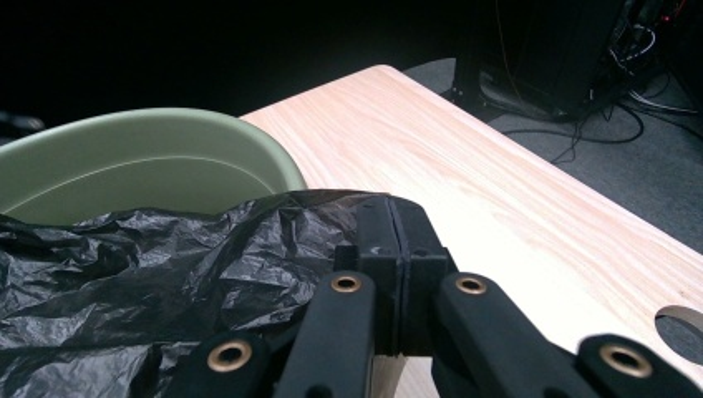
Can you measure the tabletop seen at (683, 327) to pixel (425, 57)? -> 131 cm.
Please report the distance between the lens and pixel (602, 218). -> 37 cm.
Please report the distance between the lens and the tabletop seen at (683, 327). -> 29 cm.
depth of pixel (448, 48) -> 147 cm.
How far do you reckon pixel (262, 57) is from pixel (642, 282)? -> 104 cm.
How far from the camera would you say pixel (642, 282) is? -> 32 cm.
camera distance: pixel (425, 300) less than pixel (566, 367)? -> No.
